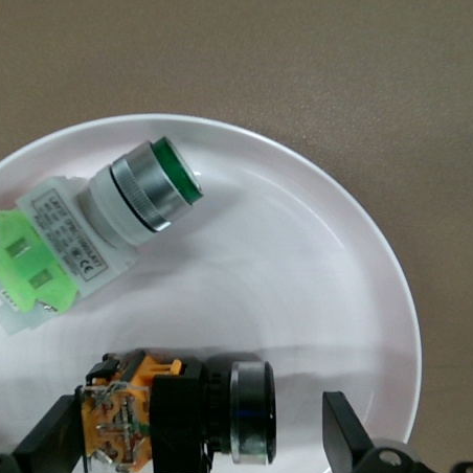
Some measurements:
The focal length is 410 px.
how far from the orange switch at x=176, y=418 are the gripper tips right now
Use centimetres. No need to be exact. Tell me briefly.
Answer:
3 centimeters.
